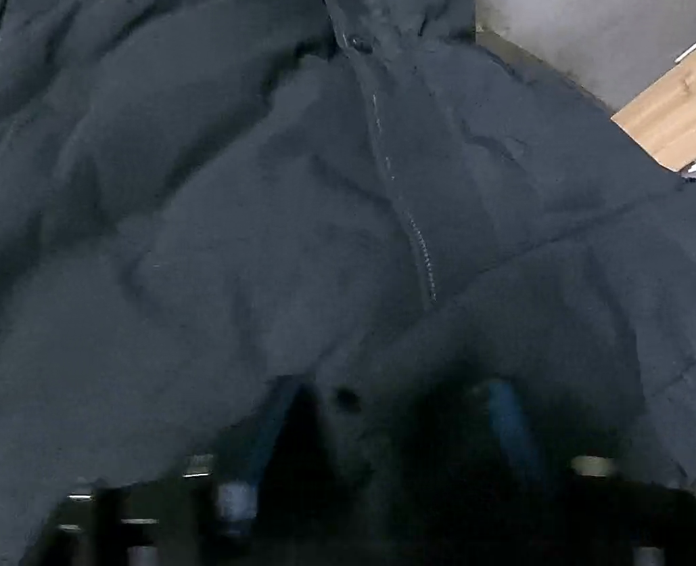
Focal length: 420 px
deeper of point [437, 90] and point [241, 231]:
point [437, 90]
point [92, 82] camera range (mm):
130
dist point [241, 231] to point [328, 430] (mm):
69
